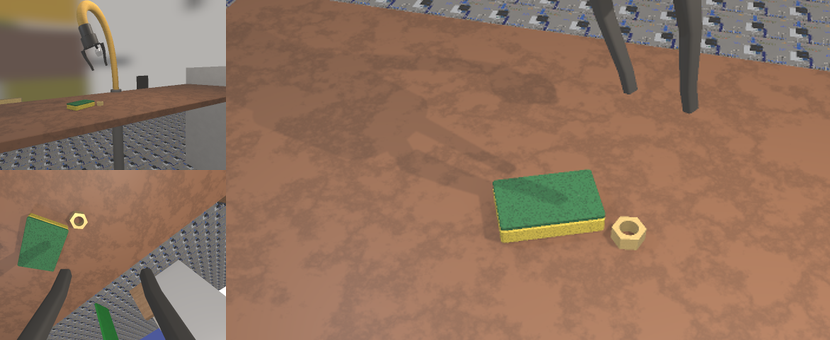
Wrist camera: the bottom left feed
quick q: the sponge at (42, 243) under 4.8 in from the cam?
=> No.
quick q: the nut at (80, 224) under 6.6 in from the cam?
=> No.
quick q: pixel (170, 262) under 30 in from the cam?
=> No.
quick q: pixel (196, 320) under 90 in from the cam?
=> Yes.
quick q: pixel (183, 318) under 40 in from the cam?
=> No.
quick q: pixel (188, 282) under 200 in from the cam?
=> Yes.
